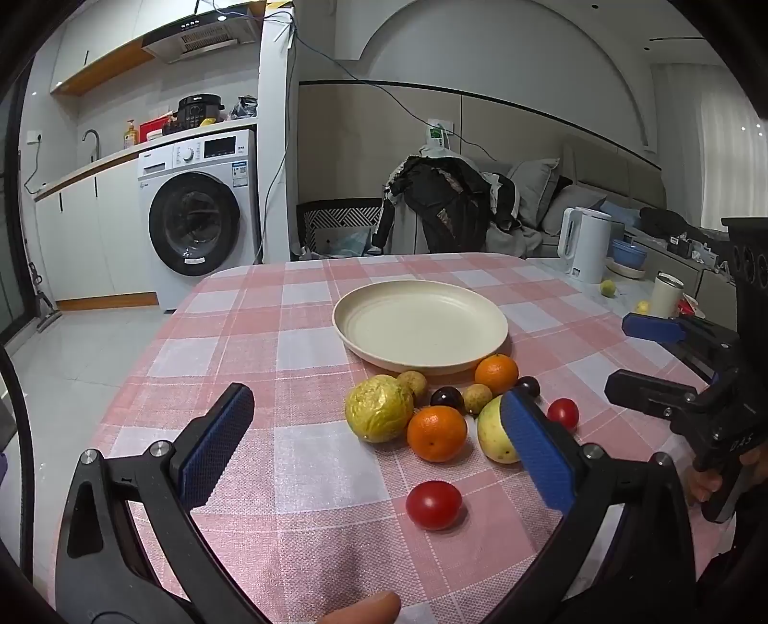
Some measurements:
### Is the breadth of the wrinkled yellow fruit smaller than 0.08 meters? Yes or no?
Yes

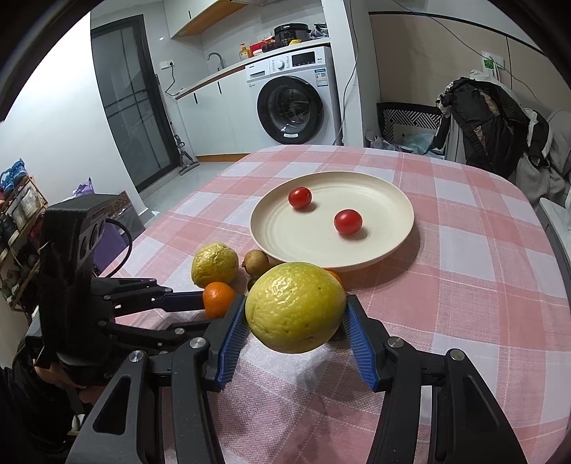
### Is the breadth of the lifted yellow fruit smaller than 0.1 meters? Yes or no?
Yes

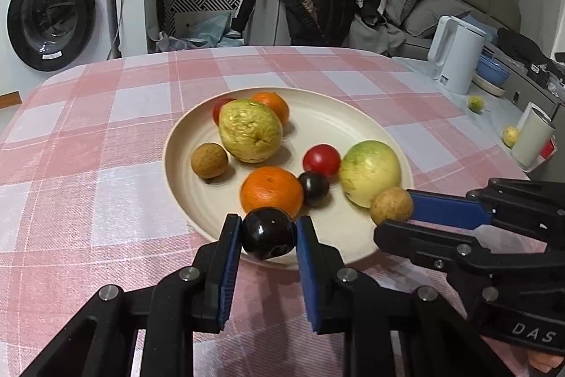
### Is the breadth of the brown longan smaller than 0.06 meters? Yes or no?
Yes

